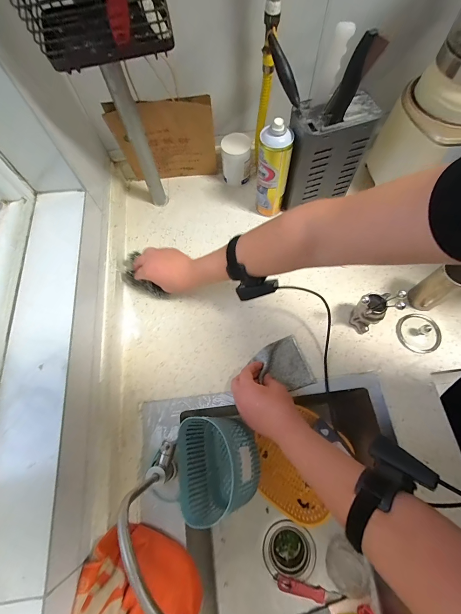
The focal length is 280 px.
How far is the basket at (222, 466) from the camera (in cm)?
49.7
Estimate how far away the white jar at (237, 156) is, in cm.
67.8
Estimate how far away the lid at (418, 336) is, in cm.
53.8
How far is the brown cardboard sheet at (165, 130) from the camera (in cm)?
61.8
